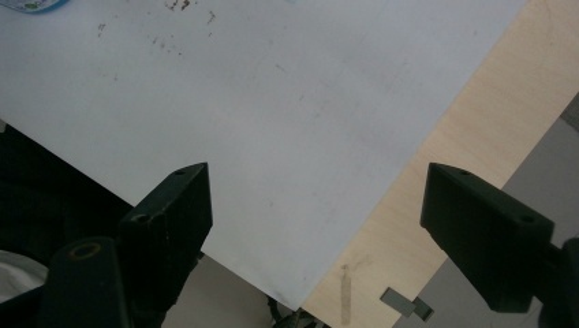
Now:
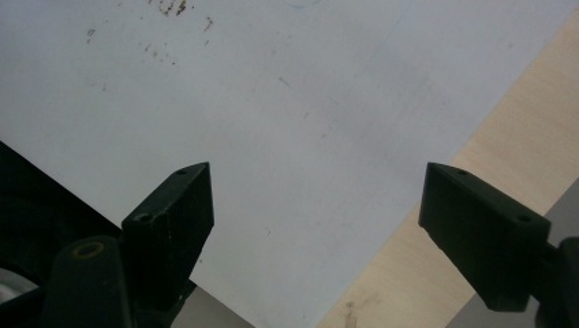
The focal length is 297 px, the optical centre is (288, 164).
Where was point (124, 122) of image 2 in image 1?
[135, 108]
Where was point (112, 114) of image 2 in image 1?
[124, 101]
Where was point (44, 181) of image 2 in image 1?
[52, 170]
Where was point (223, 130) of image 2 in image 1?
[227, 113]
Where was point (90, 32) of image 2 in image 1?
[101, 26]
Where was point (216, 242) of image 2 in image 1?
[223, 215]
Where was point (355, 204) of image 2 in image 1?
[347, 175]
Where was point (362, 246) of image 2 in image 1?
[354, 213]
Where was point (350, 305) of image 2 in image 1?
[344, 267]
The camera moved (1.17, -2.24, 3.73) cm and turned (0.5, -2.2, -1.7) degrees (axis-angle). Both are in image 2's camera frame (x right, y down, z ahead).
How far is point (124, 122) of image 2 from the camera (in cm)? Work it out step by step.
In image 1: (135, 108)
Lens distortion: small
With the camera's turn undone = (135, 108) rotated by (-0.5, 2.2, 1.7) degrees = (151, 107)
Parallax in x = 151 - 124 = 27 px
Pixels from centre = 151 - 288 = -137 px
Depth = (focal length * move right - pixels from centre * move ahead) / parallax = (297 * 1.17 - (-137) * 3.73) / 27 = (347.49 - (-511.01)) / 27 = 858.5 / 27 = 31.8 cm
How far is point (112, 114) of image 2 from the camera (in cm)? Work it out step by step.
In image 1: (124, 101)
Lens distortion: small
With the camera's turn undone = (124, 101) rotated by (-0.5, 2.2, 1.7) degrees = (141, 100)
Parallax in x = 141 - 112 = 29 px
Pixels from centre = 141 - 288 = -147 px
Depth = (focal length * move right - pixels from centre * move ahead) / parallax = (297 * 1.17 - (-147) * 3.73) / 29 = (347.49 - (-548.31)) / 29 = 895.8 / 29 = 30.9 cm
